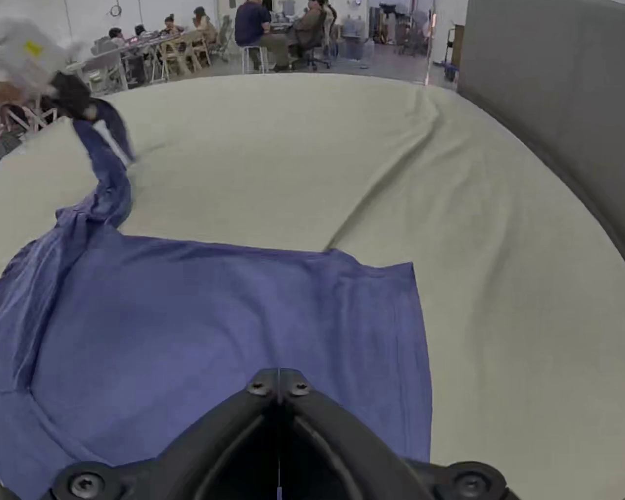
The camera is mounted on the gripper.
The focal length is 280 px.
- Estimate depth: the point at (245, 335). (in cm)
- around 23.5 centimetres
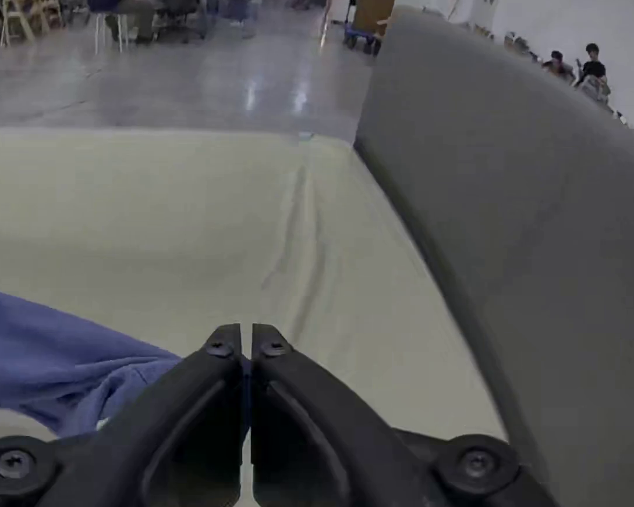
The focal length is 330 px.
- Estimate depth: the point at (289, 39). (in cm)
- around 409.0 centimetres
